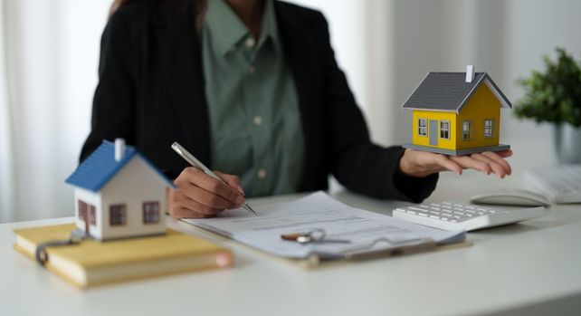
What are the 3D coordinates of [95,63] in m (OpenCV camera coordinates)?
(-0.69, -0.33, 2.42)

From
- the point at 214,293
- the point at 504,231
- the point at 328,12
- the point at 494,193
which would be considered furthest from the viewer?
the point at 328,12

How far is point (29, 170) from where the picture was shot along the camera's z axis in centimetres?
235

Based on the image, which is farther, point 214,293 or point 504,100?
point 504,100

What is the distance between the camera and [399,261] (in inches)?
31.9

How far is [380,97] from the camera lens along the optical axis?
10.3 ft

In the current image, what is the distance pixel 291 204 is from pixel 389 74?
2114mm

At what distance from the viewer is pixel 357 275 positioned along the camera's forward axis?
0.75 m

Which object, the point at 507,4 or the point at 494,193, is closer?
the point at 494,193

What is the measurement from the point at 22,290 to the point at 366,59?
8.27ft

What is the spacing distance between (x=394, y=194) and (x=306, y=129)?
40cm

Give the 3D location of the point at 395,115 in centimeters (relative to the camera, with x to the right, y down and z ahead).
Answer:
(49, -20, 320)

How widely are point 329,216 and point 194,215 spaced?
0.20m

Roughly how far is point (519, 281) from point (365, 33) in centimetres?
243

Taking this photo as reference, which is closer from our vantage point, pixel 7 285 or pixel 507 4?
pixel 7 285

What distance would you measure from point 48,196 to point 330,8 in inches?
54.8

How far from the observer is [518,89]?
338 cm

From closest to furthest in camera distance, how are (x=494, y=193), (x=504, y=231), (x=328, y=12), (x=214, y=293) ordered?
(x=214, y=293) → (x=504, y=231) → (x=494, y=193) → (x=328, y=12)

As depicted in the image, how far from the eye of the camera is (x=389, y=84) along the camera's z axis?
10.4 feet

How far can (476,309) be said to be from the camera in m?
0.64

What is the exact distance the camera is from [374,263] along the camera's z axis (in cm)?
80

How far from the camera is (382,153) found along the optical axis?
1.34 m

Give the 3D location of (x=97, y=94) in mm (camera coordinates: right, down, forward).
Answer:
(-393, -129, 1392)
